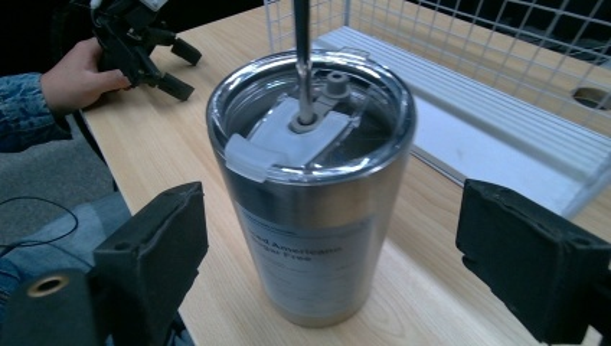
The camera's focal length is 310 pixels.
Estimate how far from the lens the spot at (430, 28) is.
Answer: Maybe 51.5 cm.
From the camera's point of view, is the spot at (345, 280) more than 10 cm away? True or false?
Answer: True.
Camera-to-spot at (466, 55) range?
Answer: Looks like 45.0 cm.
